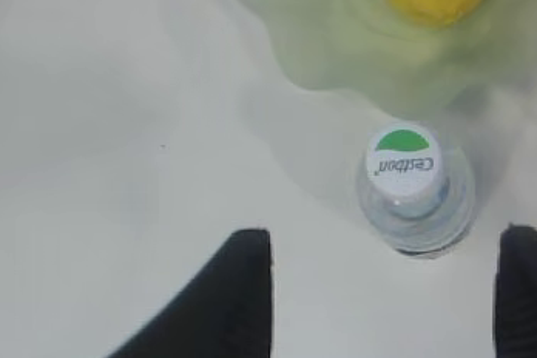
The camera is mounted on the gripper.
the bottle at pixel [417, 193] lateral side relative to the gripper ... Right.
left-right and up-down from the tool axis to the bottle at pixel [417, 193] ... 16 mm to the right, then 76 mm down.
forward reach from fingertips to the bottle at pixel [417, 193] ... 165 mm.
